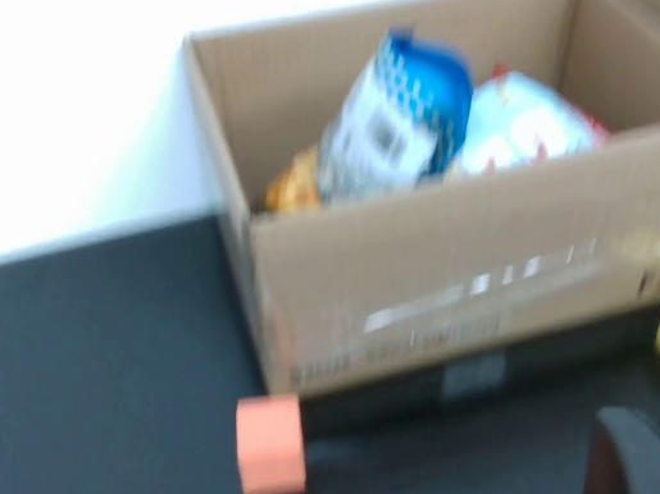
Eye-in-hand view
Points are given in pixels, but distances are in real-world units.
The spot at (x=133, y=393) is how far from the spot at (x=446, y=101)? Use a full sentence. From the spot at (x=446, y=101) to the spot at (x=133, y=393) it is 28.1 cm.
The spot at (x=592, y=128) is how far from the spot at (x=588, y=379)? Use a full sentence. From the spot at (x=588, y=379) to the spot at (x=592, y=128) it is 17.7 cm.
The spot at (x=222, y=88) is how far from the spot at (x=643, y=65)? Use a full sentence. From the spot at (x=643, y=65) to the spot at (x=222, y=88) it is 30.6 cm.
